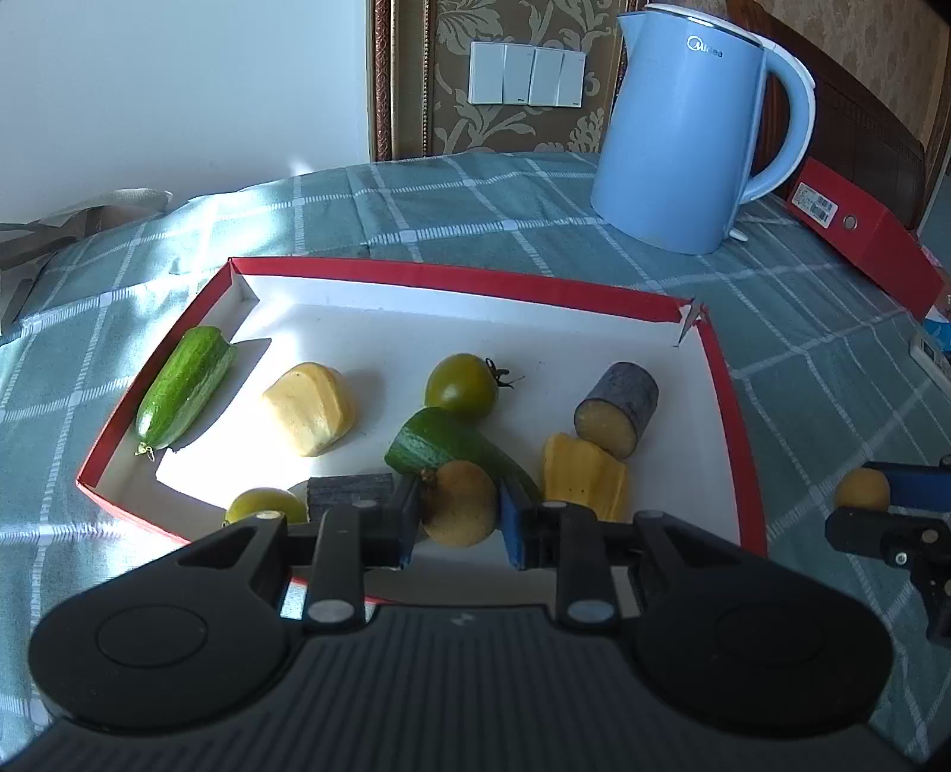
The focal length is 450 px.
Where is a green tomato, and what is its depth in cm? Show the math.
Position in the image: (459, 385)
Edge pixels: (430, 373), (497, 395)
Span in the image = √((497 - 430)² + (395 - 373)²) = 71 px
True span ≈ 3.3 cm
Depth = focal length · true span / span in the image = 450 · 3.3 / 71 = 20.9 cm
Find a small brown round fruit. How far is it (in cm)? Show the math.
Position in the image: (459, 503)
Edge pixels: (458, 460), (458, 547)
Span in the image = 547 - 460 = 87 px
True span ≈ 2.9 cm
Depth = focal length · true span / span in the image = 450 · 2.9 / 87 = 15.0 cm
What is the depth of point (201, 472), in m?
0.194
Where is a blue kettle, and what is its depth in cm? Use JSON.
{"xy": [682, 126], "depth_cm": 30.6}
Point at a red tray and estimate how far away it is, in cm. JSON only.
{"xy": [452, 278], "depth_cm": 26.6}
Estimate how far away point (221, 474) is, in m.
0.195
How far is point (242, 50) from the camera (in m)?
0.379
